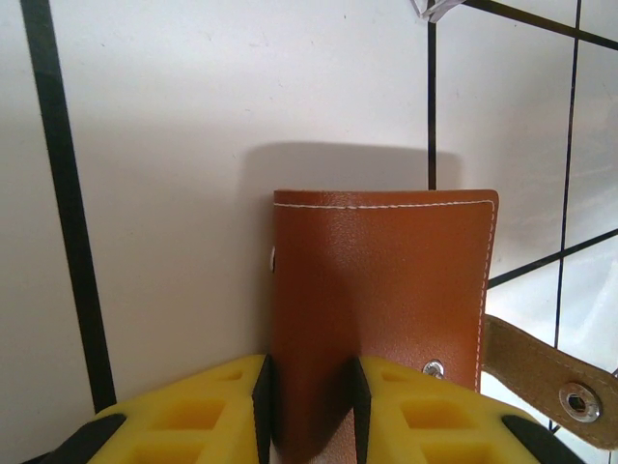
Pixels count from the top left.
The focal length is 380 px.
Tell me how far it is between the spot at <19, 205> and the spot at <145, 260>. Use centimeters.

Approx. 2.3 centimetres.

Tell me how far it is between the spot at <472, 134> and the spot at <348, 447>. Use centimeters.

Approx. 10.6 centimetres.

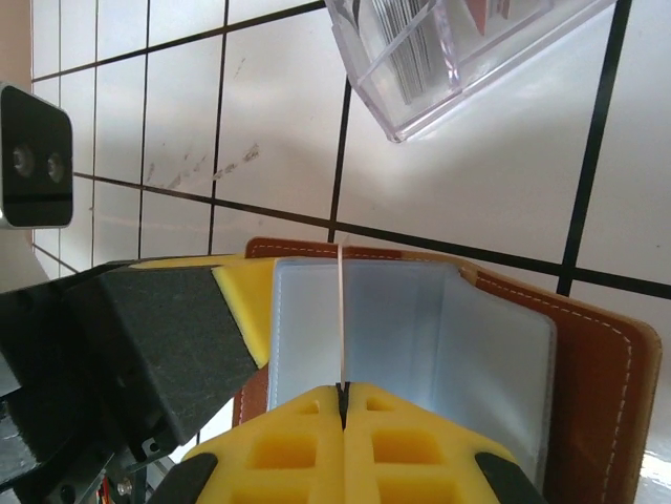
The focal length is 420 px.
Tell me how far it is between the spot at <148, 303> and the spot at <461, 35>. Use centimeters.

Approx. 11.9 centimetres.

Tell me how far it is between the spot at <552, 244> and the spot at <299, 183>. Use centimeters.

Approx. 11.9 centimetres.

